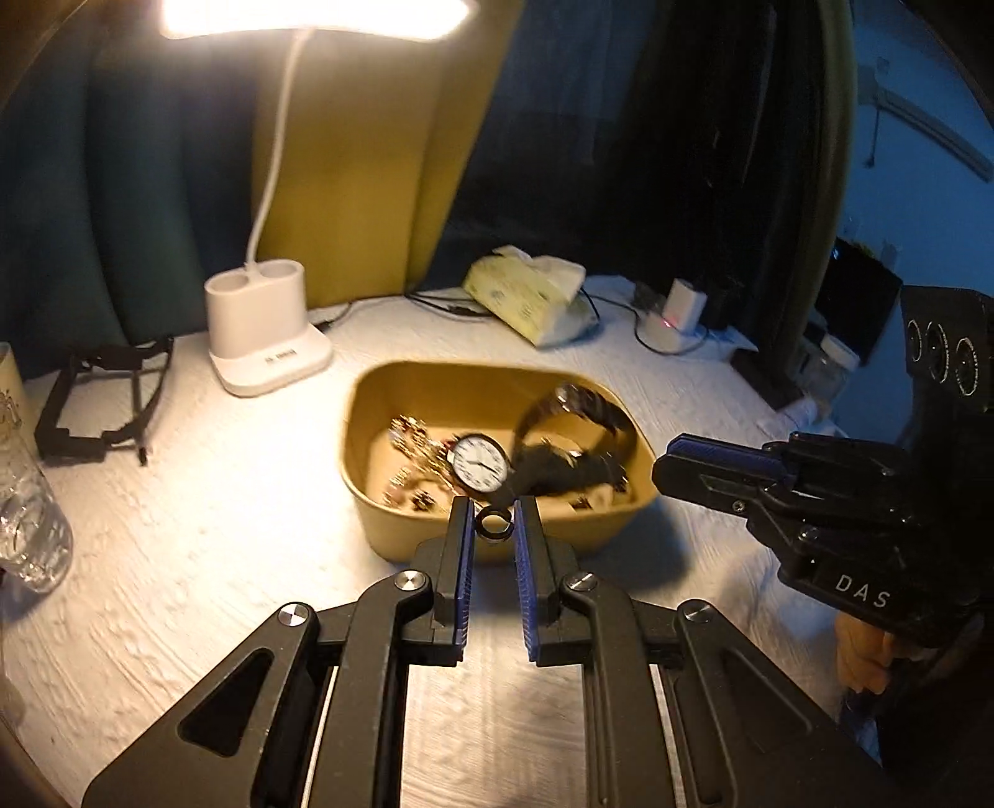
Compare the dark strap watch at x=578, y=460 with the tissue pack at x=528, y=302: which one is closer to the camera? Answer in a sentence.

Looking at the dark strap watch at x=578, y=460 and the tissue pack at x=528, y=302, the camera sits closer to the dark strap watch.

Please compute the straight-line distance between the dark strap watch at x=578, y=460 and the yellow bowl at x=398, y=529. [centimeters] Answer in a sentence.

The Euclidean distance from the dark strap watch at x=578, y=460 to the yellow bowl at x=398, y=529 measures 10.2 centimeters.

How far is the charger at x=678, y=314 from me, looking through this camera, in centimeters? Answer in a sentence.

The distance between the lens and the charger at x=678, y=314 is 43.9 centimeters.

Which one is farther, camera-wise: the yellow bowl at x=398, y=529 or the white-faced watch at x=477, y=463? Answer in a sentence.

As for the yellow bowl at x=398, y=529 and the white-faced watch at x=477, y=463, the farther away is the white-faced watch.

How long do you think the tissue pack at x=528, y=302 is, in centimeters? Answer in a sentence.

The longest measurement of the tissue pack at x=528, y=302 is around 13.7 centimeters.

